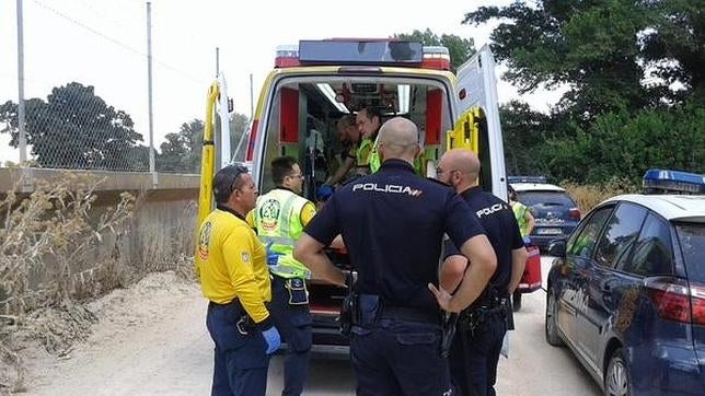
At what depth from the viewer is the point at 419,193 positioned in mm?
3016

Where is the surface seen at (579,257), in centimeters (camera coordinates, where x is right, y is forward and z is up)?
(183, 589, -48)

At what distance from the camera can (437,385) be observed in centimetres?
304

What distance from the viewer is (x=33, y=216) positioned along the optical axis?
17.9 feet

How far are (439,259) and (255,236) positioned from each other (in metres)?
1.39

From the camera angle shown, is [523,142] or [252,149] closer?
[252,149]

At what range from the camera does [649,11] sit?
29.0 m

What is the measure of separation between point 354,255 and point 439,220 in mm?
418

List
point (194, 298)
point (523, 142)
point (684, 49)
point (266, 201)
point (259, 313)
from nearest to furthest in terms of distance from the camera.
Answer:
point (259, 313)
point (266, 201)
point (194, 298)
point (684, 49)
point (523, 142)

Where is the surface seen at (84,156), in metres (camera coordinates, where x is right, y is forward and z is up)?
(-2.84, 7.75, 0.44)

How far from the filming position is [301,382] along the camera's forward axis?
4.67 metres

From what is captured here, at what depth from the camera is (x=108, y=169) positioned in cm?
846

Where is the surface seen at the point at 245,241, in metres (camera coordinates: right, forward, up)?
(-0.57, 3.92, -0.23)

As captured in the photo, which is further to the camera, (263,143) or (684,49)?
(684,49)

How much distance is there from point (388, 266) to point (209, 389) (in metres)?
2.85

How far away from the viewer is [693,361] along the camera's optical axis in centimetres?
373

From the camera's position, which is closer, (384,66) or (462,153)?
(462,153)

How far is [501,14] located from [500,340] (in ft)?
110

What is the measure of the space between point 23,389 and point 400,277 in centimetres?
351

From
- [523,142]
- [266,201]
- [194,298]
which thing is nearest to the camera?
[266,201]

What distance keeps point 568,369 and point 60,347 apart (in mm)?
4290

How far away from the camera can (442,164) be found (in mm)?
4309

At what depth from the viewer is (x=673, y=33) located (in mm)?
28391
